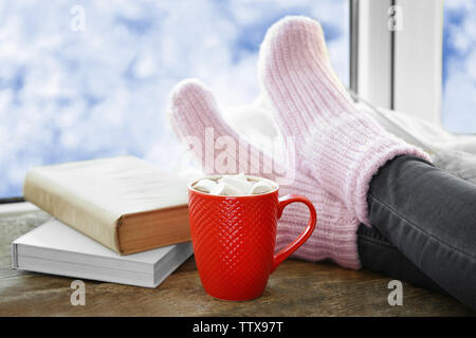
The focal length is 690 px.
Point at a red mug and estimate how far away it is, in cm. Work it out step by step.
Location: (239, 239)
Opposite edges: (205, 290), (276, 184)
Apparent span = √((276 - 205)² + (290 - 184)²) = 128 px
True span ≈ 12.6 cm
Depth = focal length × true span / apparent span = 690 × 12.6 / 128 = 67.9 cm
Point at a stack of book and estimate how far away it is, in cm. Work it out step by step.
Location: (107, 222)
Opposite edges: (14, 241), (187, 222)
Apparent span = √((187 - 14)² + (241 - 222)²) = 174 px
True span ≈ 18.9 cm
Depth = focal length × true span / apparent span = 690 × 18.9 / 174 = 74.9 cm
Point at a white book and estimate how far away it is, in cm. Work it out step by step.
Location: (92, 257)
Opposite edges: (12, 246), (177, 267)
Apparent span = √((177 - 12)² + (267 - 246)²) = 166 px
True span ≈ 17.7 cm
Depth = focal length × true span / apparent span = 690 × 17.7 / 166 = 73.6 cm
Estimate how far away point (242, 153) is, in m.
0.855
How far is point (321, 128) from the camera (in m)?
0.839
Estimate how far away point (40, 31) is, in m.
1.059
